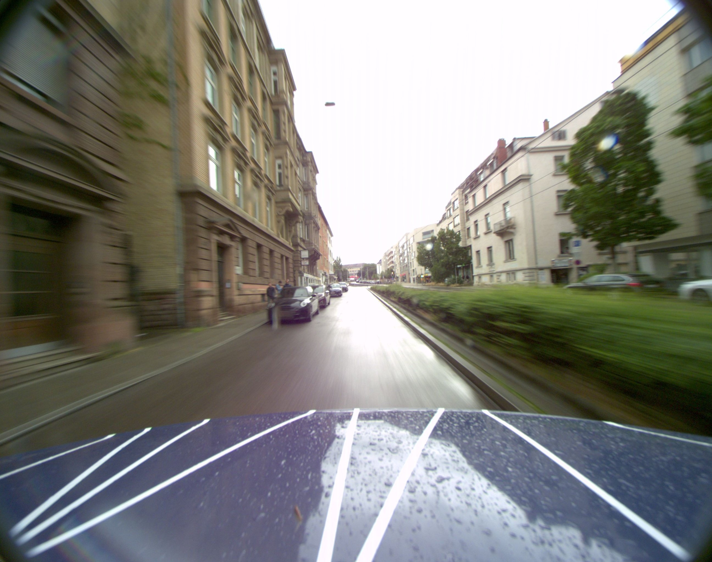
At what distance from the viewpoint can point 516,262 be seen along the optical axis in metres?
26.9

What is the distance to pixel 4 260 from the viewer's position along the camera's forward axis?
427 centimetres

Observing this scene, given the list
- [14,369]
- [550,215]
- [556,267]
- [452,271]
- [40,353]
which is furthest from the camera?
[452,271]

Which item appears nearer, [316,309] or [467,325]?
[467,325]

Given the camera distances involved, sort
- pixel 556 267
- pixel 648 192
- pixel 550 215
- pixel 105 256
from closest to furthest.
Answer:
1. pixel 105 256
2. pixel 648 192
3. pixel 550 215
4. pixel 556 267

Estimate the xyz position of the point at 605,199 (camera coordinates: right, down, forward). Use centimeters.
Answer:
(1479, -505, 1492)

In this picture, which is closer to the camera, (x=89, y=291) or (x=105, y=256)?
(x=89, y=291)

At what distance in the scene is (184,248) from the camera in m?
8.83

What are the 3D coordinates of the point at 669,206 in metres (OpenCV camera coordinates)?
(20.35, -5.06, 16.31)

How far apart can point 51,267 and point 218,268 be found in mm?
5730

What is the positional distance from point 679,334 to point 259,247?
15.8 m

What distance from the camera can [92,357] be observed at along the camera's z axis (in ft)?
16.7

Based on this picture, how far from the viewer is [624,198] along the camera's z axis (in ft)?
49.0

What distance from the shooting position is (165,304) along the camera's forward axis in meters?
8.73

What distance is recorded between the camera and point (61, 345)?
16.3 ft

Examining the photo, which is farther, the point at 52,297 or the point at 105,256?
the point at 105,256

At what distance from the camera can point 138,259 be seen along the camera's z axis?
8830mm

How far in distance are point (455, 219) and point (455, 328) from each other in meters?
48.8

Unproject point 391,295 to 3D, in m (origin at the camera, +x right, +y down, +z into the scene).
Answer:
(2.37, 0.85, 17.37)

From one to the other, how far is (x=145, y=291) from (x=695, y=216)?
2892cm

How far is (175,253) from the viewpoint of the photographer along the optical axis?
8791mm

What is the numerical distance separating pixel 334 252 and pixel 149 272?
2146 inches

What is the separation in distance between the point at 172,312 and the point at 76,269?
3956 millimetres
